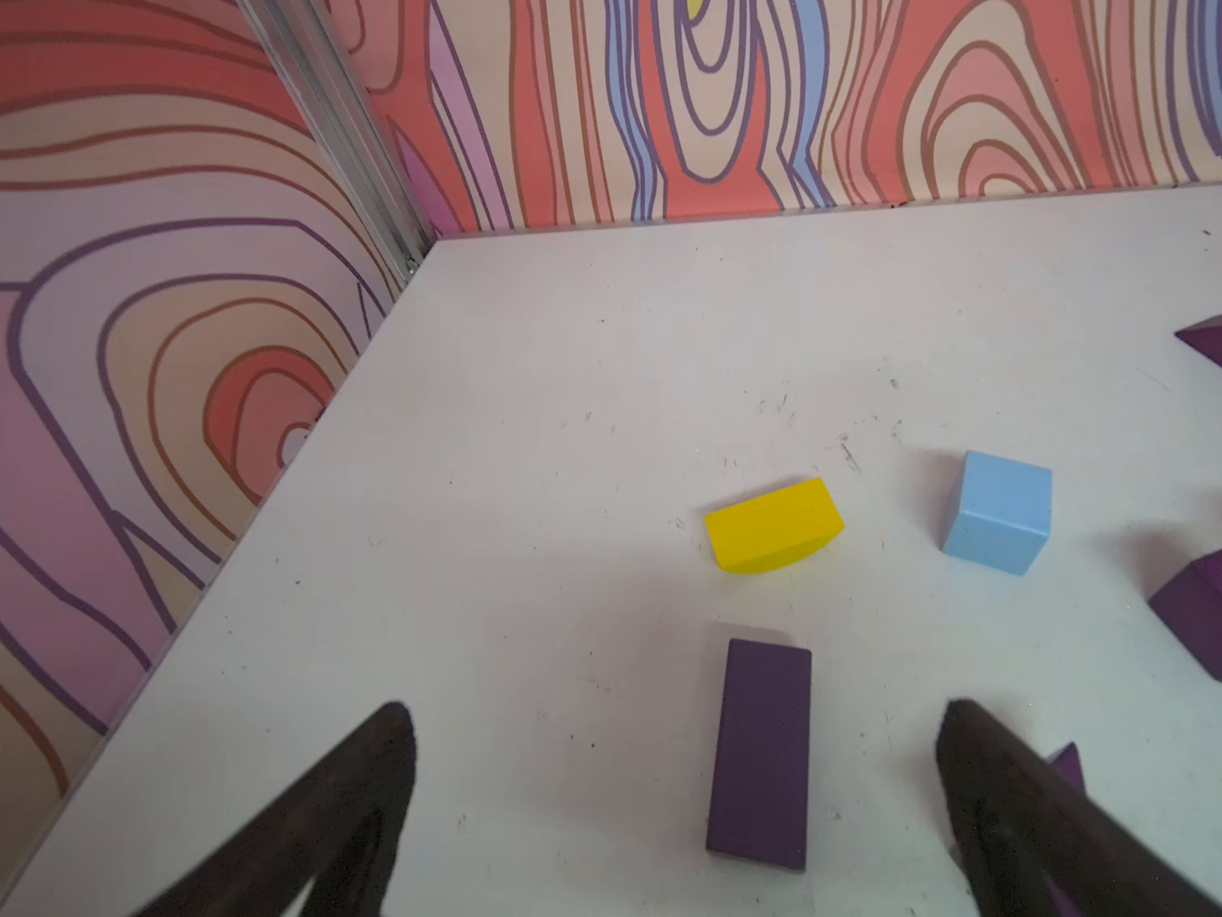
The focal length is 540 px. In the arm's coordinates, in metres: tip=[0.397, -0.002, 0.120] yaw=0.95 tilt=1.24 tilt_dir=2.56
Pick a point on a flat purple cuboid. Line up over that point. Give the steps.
Flat purple cuboid: pixel (759, 752)
Going straight down, the gripper lands at: (711, 840)
Gap right in the picture ≈ 0.018 m
Gap up in the picture ≈ 0.021 m
Picture right, in the arm's axes = (cos(yaw), sin(yaw)) = (cos(0.95), sin(0.95)) = (0.582, 0.813)
Picture up, in the arm's axes = (-sin(yaw), cos(yaw)) = (-0.813, 0.582)
Move = gap right × picture right + gap up × picture up = 0.018 × (0.582, 0.813) + 0.021 × (-0.813, 0.582) = (-0.007, 0.027) m
New position = tip + move = (0.397, -0.002) + (-0.007, 0.027) = (0.390, 0.025) m
Distance to move = √((-0.007)² + 0.027²) = 0.028 m
Lined up before the move (within 0.02 m)? 0.028 ≥ 0.02, so no
